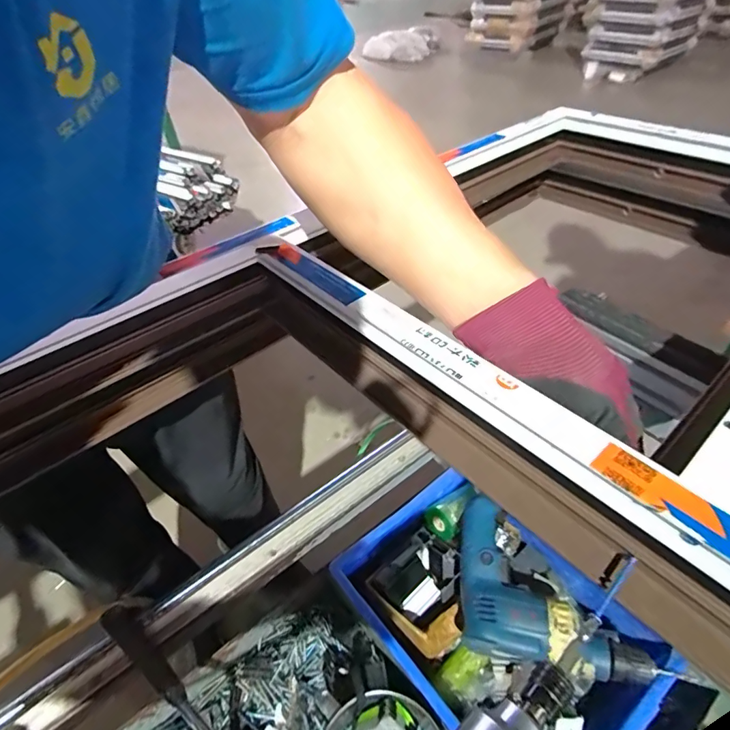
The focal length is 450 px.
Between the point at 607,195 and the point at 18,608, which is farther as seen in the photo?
the point at 18,608

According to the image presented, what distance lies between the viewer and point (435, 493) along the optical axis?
68.0cm

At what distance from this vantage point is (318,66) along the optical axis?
29.4cm

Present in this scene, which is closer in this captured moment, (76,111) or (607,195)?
(76,111)

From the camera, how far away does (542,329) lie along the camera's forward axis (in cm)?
30.7

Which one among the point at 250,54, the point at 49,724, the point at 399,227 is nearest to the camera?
the point at 250,54

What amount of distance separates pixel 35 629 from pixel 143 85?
1.398m

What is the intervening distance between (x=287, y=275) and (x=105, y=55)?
241 mm

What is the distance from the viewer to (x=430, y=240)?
1.052 feet

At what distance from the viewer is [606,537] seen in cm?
28.5

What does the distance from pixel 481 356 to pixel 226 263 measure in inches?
11.06

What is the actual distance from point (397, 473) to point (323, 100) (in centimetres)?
44.5

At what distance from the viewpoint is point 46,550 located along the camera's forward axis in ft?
1.888

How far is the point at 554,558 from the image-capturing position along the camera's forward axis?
2.059 feet

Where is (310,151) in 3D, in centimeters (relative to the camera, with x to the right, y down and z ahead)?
(-3.9, -15.4, 32.6)

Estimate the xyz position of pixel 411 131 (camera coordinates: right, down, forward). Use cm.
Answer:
(3.3, -17.0, 32.9)

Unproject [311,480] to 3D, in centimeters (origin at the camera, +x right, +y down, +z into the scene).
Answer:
(-16.0, 34.5, 135.5)

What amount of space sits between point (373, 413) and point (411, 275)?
118.9cm

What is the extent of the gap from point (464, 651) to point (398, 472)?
23.6 centimetres

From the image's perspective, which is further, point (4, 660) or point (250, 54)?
point (4, 660)

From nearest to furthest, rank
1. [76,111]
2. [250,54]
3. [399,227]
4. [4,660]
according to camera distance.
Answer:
[76,111]
[250,54]
[399,227]
[4,660]

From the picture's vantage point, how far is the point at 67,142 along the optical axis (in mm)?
230

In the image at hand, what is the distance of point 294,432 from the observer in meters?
1.460
